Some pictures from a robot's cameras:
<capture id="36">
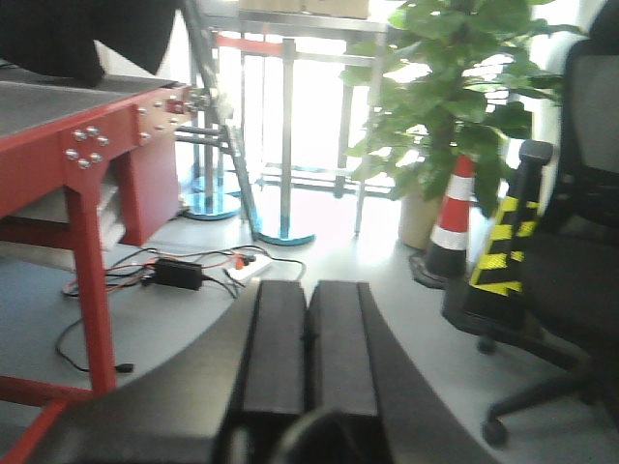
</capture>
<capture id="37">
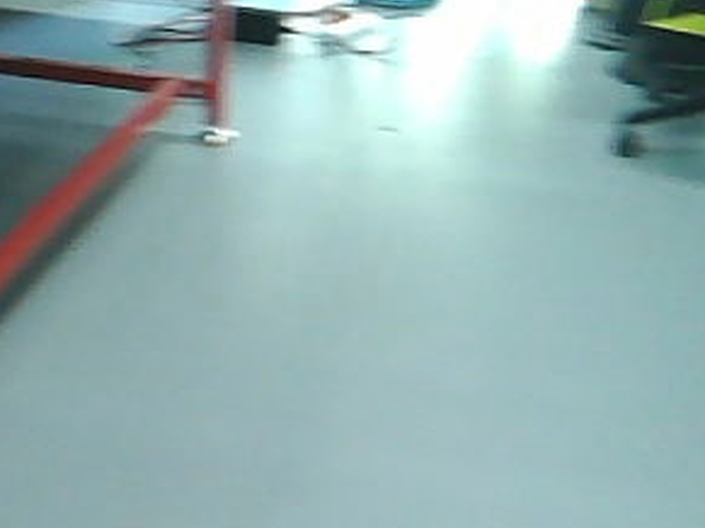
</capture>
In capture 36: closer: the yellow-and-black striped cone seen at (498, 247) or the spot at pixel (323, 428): The spot at pixel (323, 428)
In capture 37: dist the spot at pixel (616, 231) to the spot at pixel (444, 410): 0.73 meters
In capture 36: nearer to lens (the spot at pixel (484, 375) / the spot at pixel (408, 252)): The spot at pixel (484, 375)
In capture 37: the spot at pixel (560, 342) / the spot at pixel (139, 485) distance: 0.78 meters
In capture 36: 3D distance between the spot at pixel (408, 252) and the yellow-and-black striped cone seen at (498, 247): 0.60 meters
